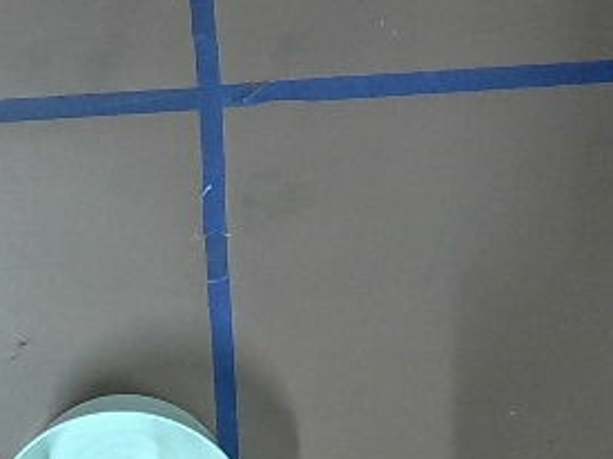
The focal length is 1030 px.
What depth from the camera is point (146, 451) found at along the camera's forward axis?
19.18 inches

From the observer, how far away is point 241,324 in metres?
0.477

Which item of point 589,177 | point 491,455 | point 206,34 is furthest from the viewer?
point 491,455

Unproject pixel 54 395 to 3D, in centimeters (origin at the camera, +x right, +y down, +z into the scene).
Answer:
(-11.9, 7.8, 47.7)

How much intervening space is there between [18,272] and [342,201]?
15.0 cm

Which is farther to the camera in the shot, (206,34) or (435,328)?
(435,328)

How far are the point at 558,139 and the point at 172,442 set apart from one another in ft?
0.741

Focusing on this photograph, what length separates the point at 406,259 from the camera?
18.80 inches

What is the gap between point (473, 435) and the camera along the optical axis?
505 millimetres

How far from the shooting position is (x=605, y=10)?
18.00 inches

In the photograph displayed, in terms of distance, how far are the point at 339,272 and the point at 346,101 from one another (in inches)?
3.10

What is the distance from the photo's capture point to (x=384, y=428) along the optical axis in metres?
0.499

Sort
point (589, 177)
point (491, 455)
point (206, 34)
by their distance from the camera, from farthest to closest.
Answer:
point (491, 455)
point (589, 177)
point (206, 34)

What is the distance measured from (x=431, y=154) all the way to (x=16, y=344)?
8.19 inches

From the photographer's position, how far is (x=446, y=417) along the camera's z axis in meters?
0.501

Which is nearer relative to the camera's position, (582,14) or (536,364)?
(582,14)

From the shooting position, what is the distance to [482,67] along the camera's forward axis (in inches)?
18.03

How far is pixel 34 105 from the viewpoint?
0.441m

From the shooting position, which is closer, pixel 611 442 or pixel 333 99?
pixel 333 99

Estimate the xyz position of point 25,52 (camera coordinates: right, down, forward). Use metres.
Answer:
(-0.120, -0.076, 0.434)

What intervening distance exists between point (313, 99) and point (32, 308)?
159 mm

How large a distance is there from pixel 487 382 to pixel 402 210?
0.314ft

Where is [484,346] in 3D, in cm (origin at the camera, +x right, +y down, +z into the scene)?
(8.3, 5.5, 49.3)
